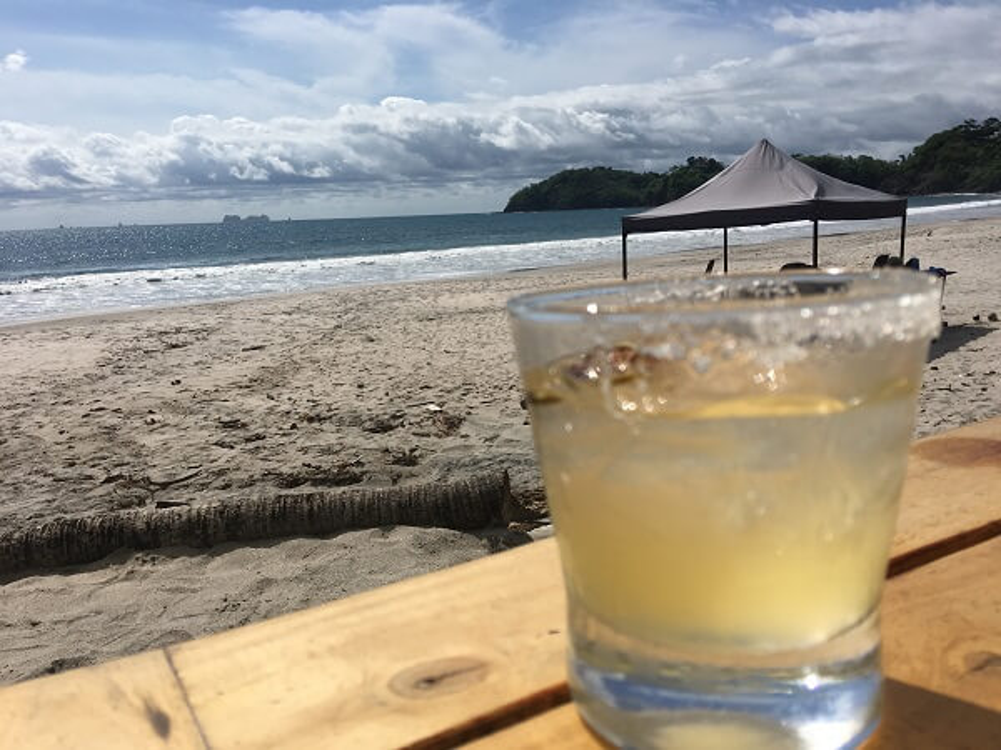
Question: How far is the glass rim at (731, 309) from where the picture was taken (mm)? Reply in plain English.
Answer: It's roughly 263 millimetres from the lens.

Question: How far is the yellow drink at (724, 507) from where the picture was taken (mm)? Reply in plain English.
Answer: It's roughly 267 millimetres from the lens.

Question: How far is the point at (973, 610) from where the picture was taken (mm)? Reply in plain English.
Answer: It's roughly 290 millimetres from the lens.

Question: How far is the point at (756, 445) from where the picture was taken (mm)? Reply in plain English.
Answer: It's roughly 266 millimetres from the lens.

